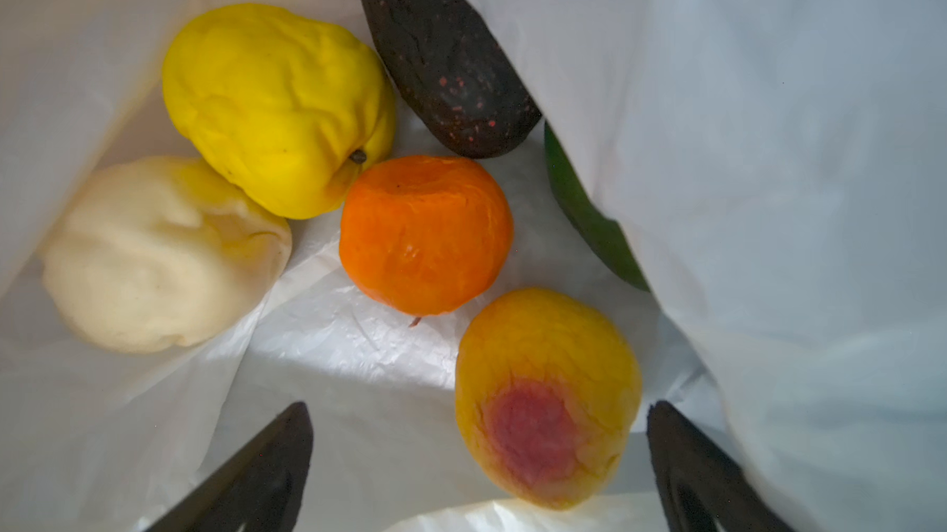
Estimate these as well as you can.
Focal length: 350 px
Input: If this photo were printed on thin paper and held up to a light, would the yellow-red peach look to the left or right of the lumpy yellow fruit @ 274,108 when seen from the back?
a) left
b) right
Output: a
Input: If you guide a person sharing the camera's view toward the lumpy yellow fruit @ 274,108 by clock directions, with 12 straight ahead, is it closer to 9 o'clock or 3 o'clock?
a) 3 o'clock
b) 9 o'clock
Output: b
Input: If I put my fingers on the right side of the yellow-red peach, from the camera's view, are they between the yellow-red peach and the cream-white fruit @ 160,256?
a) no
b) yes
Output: a
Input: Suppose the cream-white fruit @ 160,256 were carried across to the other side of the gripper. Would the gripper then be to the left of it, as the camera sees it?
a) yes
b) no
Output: a
